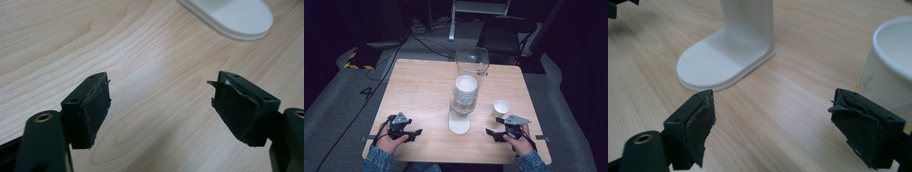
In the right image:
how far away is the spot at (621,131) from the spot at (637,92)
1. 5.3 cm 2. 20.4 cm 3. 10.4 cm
1.
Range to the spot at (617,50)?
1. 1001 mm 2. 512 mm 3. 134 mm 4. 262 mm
4.
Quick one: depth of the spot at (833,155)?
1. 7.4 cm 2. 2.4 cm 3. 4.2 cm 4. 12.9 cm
4.
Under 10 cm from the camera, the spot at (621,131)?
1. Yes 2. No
2.
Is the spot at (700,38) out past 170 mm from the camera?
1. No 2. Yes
2.
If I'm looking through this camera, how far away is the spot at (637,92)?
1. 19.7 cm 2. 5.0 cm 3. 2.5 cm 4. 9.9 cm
1.
